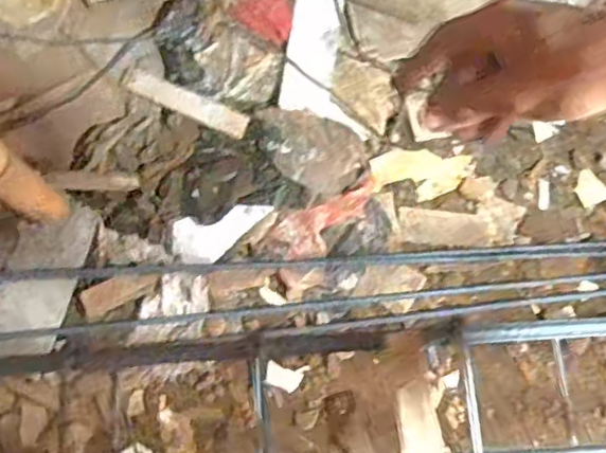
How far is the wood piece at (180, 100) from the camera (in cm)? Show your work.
Edge pixels: (125, 76), (246, 129)
Real size ≈ 27.0 cm
Size in pixels = √((246 − 125)² + (129 − 76)²) = 132 px
Focal length ≈ 640 px
Depth = focal length × real size ÷ size in pixels = 640 × 27.0 ÷ 132 = 130.9 cm
